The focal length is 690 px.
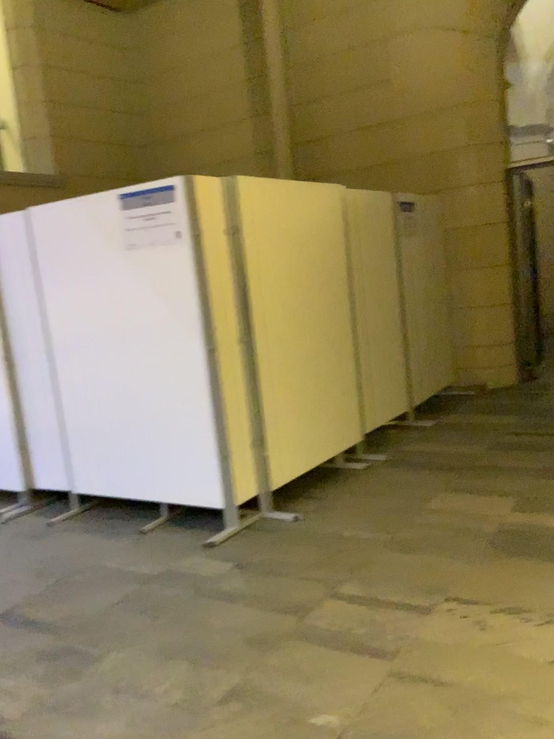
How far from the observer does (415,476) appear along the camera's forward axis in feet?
14.5

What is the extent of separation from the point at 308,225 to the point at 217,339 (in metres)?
1.16

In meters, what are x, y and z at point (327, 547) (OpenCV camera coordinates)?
(0.25, 0.89, 3.45)

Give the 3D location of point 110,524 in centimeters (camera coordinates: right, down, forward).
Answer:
(-99, 92, 408)

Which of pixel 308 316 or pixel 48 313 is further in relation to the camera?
pixel 308 316

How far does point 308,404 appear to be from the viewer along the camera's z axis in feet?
14.8

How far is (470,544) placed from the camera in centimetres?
328

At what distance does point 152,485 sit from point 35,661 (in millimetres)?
1448

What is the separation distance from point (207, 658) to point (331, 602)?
0.59m

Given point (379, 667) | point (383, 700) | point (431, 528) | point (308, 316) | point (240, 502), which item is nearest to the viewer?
point (383, 700)

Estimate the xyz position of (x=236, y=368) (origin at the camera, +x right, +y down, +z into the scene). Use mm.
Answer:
(-228, -3, 3925)

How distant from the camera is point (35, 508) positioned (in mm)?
4497

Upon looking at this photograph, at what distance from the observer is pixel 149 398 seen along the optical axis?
3.90 metres

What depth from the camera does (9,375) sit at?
450 centimetres

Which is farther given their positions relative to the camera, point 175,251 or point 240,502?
point 240,502

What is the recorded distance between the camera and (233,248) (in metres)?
3.91

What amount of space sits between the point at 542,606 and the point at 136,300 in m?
2.49

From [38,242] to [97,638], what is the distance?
2.40m

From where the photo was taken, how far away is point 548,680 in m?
2.19

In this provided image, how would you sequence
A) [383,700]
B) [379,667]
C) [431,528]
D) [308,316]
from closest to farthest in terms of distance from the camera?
1. [383,700]
2. [379,667]
3. [431,528]
4. [308,316]

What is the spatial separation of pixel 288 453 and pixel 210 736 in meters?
2.30

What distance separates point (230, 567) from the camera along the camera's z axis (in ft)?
10.9
